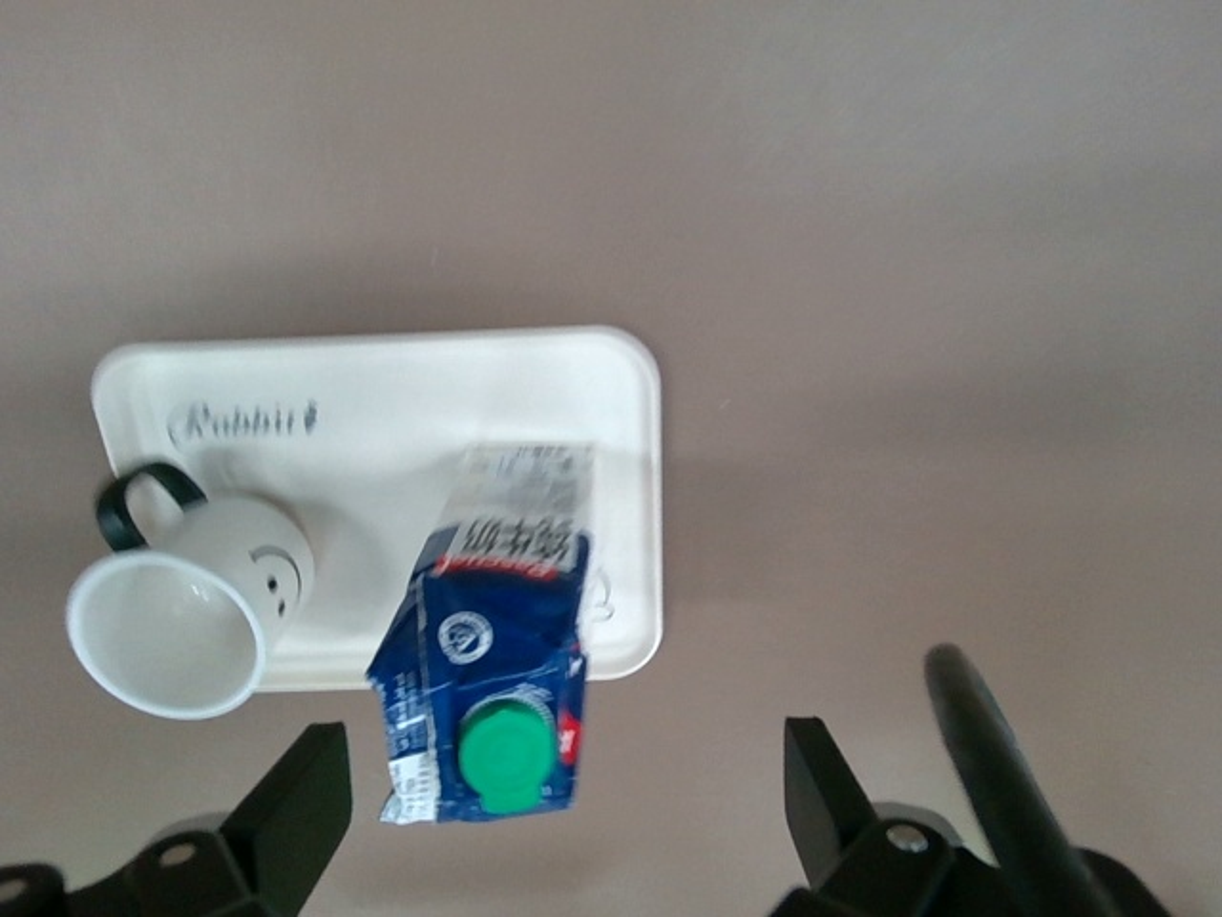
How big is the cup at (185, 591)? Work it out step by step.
Actual size: about 11.4 cm
Edge pixels: (140, 709), (222, 497)
Size in pixels = sqrt((222 - 140)^2 + (709 - 497)^2) = 227 px
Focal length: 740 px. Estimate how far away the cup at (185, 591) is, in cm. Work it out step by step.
Distance = focal length * actual size / size in pixels = 740 * 11.4 / 227 = 37.2 cm
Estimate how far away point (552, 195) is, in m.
0.37
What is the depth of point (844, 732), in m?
0.50
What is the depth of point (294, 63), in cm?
35.2
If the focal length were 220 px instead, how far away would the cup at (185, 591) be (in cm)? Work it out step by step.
Distance = focal length * actual size / size in pixels = 220 * 11.4 / 227 = 11.0 cm
